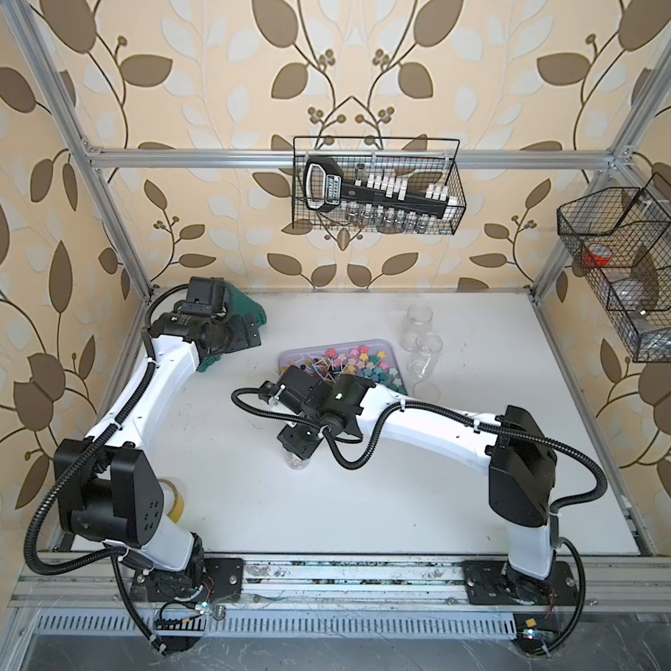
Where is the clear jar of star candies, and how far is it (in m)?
(419, 316), 1.022 m
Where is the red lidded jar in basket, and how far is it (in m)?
(600, 257), 0.827 m
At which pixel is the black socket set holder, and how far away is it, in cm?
(391, 201), 84.1 cm
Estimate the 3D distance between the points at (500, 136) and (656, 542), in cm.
90.5
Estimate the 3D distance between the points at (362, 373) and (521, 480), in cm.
58.3
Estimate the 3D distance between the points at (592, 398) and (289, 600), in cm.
86.3
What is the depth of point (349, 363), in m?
1.05
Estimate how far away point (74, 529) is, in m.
0.46
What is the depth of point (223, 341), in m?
0.72
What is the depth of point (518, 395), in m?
1.00
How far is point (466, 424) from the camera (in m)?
0.50
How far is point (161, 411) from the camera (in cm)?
51.5
